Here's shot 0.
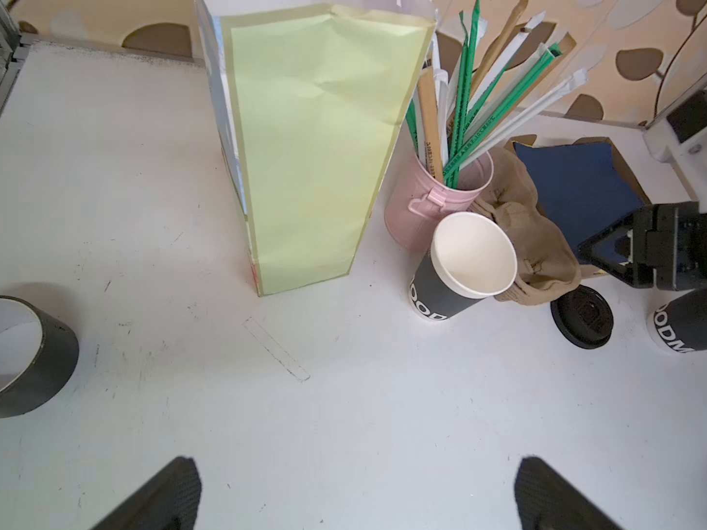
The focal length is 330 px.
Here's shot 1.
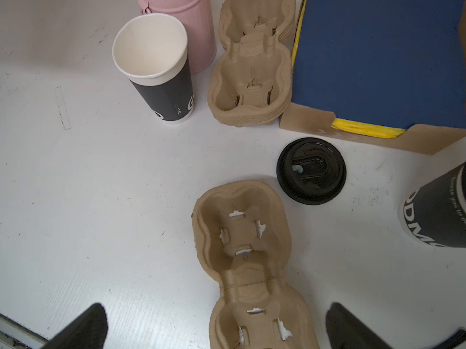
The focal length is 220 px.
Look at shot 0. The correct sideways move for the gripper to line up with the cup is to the right.
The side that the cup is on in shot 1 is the left.
